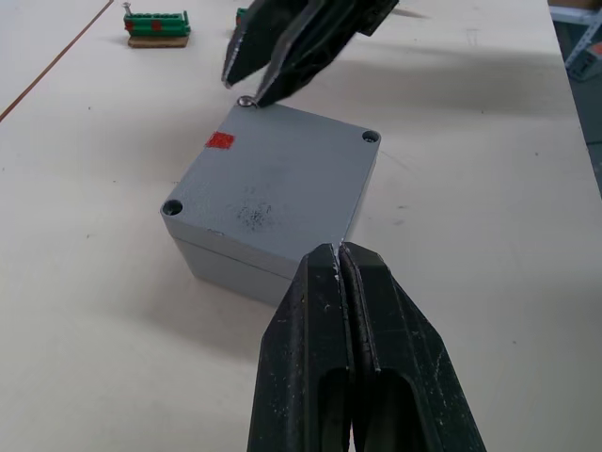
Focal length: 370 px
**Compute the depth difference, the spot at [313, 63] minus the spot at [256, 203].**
Approximately 2.6 cm.

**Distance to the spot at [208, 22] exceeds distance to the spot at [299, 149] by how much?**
Approximately 14.8 cm.

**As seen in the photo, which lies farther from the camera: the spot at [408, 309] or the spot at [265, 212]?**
The spot at [265, 212].

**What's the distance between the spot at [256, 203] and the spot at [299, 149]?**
Approximately 3.4 cm.

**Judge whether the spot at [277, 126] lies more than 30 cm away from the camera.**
Nope.

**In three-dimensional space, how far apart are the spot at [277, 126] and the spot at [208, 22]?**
Approximately 20.1 cm.

